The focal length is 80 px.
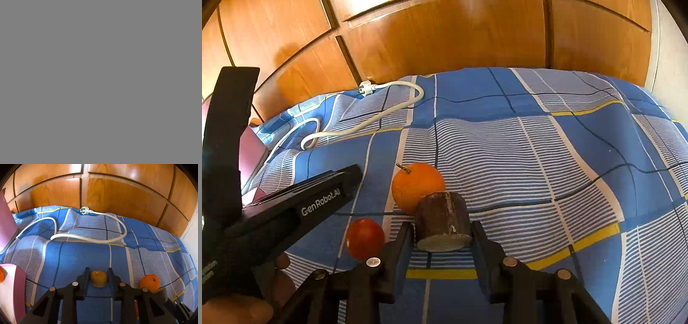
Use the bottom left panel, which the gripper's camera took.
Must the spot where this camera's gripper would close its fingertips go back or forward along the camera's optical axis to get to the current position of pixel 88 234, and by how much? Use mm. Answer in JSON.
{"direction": "forward", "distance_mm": 40}

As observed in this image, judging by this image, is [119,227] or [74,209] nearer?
[119,227]

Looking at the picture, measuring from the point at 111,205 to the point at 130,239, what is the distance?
0.161 m

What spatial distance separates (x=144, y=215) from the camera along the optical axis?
10.77 inches

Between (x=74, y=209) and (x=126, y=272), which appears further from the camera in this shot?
(x=74, y=209)

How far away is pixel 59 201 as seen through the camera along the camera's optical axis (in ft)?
0.733

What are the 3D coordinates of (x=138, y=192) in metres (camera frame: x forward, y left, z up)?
(0.199, -0.152, 0.219)

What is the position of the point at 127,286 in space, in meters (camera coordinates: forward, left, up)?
(0.071, -0.031, -0.040)

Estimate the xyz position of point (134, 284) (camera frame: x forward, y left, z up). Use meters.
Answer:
(0.118, -0.066, -0.064)

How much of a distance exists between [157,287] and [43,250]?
8.65 inches

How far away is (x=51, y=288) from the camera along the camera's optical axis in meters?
0.062

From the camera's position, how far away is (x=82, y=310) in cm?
8.2

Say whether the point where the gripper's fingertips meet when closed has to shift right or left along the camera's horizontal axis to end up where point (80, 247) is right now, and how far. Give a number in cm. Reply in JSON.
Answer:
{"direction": "left", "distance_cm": 3.3}

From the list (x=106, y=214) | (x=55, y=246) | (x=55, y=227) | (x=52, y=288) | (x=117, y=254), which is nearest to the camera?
(x=52, y=288)

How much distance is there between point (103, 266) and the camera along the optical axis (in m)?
0.132

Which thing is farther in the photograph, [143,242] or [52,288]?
[143,242]

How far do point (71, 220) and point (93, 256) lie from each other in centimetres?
13.8

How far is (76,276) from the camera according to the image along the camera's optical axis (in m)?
0.115

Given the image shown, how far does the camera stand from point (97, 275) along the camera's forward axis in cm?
10.4

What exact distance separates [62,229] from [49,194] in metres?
0.186

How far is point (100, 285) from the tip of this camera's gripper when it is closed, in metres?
0.032

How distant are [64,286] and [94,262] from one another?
0.067 metres

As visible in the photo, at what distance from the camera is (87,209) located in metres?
0.247

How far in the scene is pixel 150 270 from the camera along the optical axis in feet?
0.447

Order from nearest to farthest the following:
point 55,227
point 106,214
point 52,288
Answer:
point 52,288 → point 55,227 → point 106,214

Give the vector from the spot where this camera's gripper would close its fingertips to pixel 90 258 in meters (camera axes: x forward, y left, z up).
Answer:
(0.005, 0.014, 0.019)

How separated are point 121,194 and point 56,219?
25.0 cm
